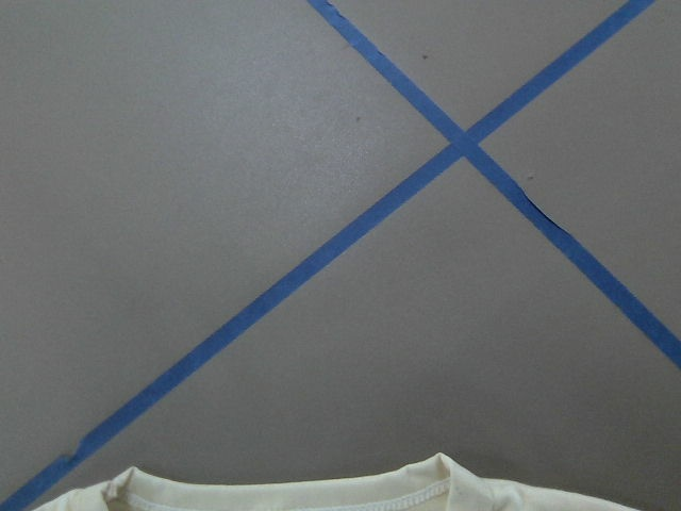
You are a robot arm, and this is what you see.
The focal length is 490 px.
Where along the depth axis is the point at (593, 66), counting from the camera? 273 mm
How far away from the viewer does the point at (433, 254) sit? 256 mm
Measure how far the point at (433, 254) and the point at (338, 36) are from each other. 151 mm
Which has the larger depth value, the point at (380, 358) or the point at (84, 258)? the point at (84, 258)
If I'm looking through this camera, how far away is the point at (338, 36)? 303 mm
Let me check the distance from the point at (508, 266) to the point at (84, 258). 235 mm
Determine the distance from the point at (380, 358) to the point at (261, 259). 83 mm
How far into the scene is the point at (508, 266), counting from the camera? 249 mm
